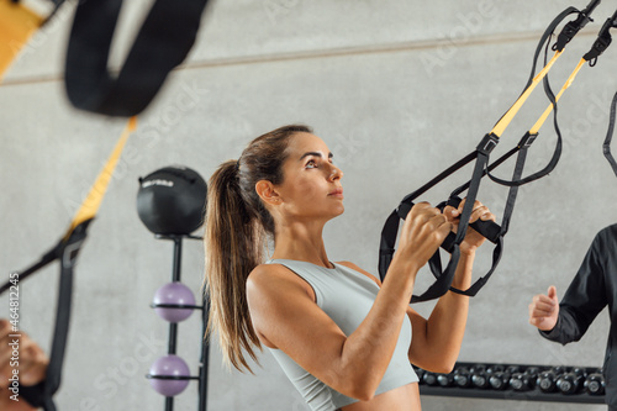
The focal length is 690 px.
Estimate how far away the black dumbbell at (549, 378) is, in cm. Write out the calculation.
Edge pixels: (537, 387), (562, 369)
Physical span ~ 15.5 cm
Span in pixels = sqrt((562 - 537)**2 + (387 - 369)**2) = 31 px
Depth = focal length * physical span / span in pixels = 690 * 15.5 / 31 = 345.0 cm
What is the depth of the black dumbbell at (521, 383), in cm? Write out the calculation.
Edge pixels: (509, 382), (533, 382)
Physical span ~ 12.6 cm
Span in pixels = 533 - 509 = 24 px
Depth = focal length * physical span / span in pixels = 690 * 12.6 / 24 = 362.2 cm
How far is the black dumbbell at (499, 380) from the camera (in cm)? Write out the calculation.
Edge pixels: (488, 380), (509, 380)
Physical span ~ 10.6 cm
Span in pixels = 509 - 488 = 21 px
Depth = focal length * physical span / span in pixels = 690 * 10.6 / 21 = 348.3 cm
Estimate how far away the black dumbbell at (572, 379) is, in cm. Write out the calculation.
Edge pixels: (555, 381), (583, 381)
Physical span ~ 14.0 cm
Span in pixels = 583 - 555 = 28 px
Depth = focal length * physical span / span in pixels = 690 * 14.0 / 28 = 345.0 cm
